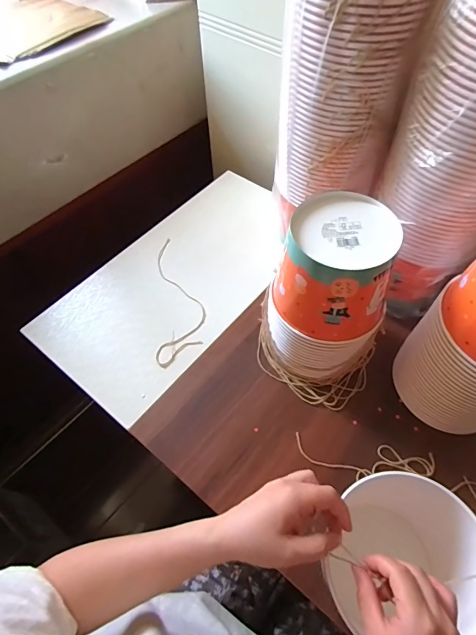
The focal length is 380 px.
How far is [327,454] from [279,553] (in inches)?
9.83

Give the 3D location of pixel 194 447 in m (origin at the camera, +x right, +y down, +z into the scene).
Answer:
(-0.065, 0.193, 0.558)

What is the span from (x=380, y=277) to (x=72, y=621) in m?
0.462

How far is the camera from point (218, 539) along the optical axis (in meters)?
0.324

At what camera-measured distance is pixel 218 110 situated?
985 millimetres

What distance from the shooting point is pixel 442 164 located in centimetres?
42.9

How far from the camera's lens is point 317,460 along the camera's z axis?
54.0cm

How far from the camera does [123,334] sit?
2.204 feet

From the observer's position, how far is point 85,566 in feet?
1.151

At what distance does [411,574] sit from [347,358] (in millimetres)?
301

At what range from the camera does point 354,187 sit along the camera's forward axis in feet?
1.880

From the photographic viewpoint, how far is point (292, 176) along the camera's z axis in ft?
2.024

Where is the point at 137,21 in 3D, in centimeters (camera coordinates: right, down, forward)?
(-23.5, -69.6, 89.9)

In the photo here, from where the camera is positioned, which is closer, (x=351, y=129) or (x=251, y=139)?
(x=351, y=129)

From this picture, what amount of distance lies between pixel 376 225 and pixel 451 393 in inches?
9.94

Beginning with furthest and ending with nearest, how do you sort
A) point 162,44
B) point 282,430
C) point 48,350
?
point 162,44, point 48,350, point 282,430

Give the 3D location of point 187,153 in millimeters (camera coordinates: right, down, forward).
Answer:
(-147, -480, 1113)

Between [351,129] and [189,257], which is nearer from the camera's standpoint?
[351,129]

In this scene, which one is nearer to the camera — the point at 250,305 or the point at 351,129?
the point at 351,129

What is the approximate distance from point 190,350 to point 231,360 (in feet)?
0.242

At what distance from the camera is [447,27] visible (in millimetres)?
380

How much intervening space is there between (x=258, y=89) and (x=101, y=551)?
40.87 inches

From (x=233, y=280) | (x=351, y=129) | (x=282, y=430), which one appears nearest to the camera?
(x=351, y=129)
